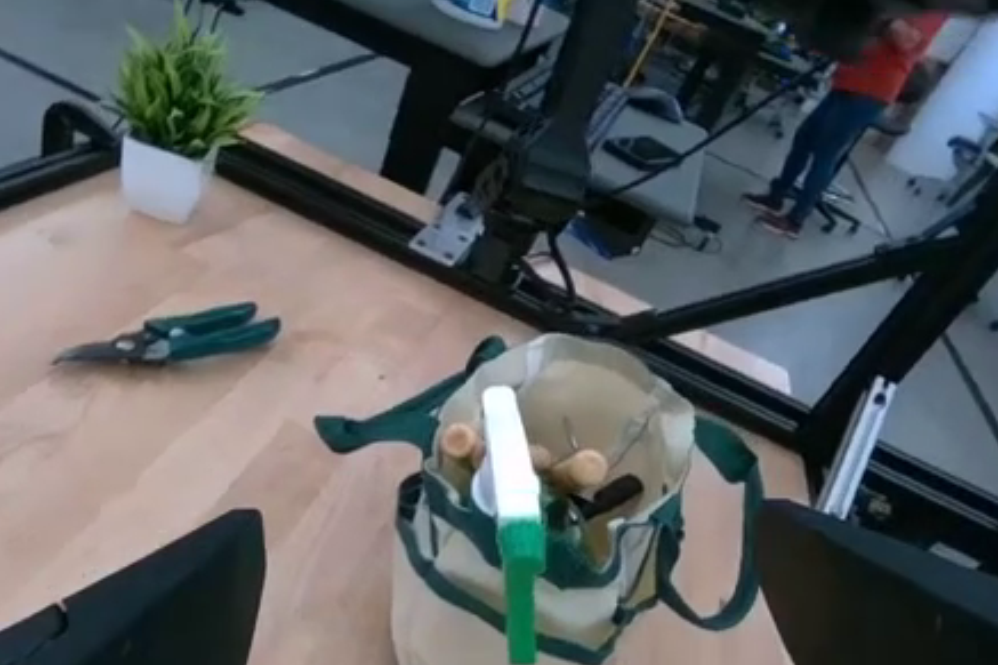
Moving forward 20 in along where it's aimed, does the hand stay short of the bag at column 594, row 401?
No

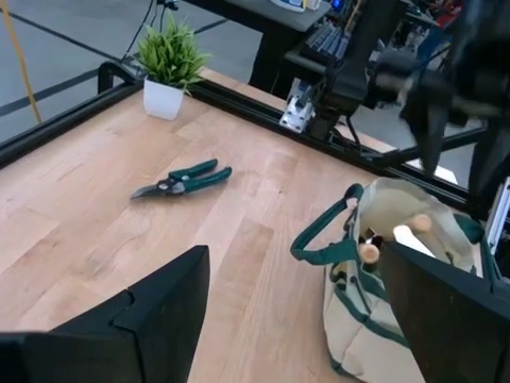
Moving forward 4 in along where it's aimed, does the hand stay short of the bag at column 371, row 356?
Yes

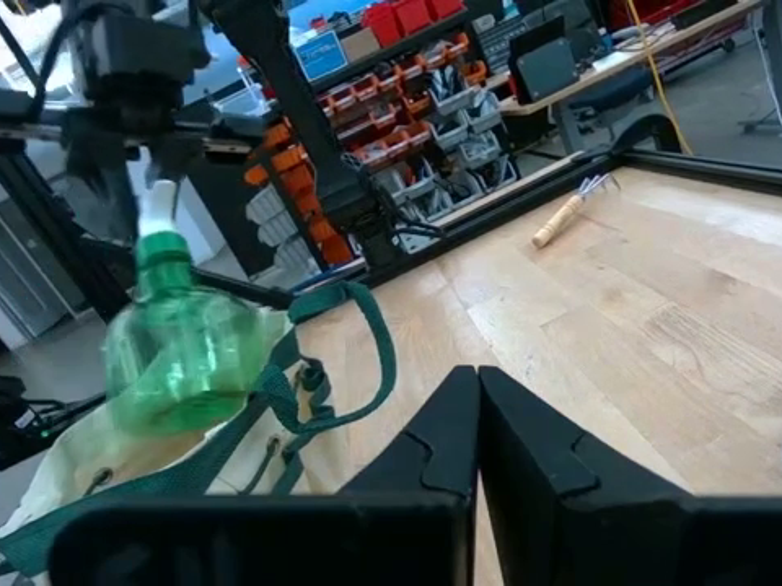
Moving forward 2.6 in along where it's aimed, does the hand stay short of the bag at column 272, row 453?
Yes

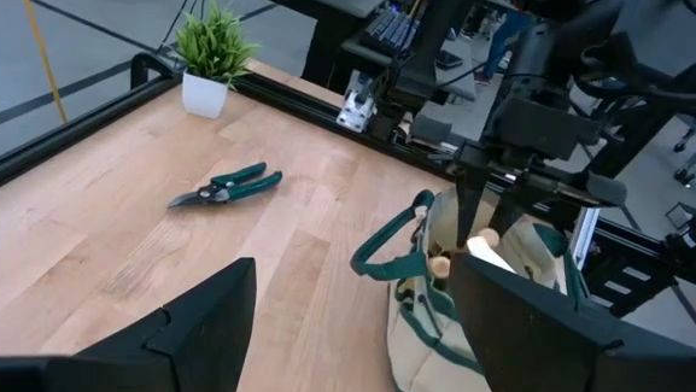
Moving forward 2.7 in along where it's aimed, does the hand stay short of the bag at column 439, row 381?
Yes

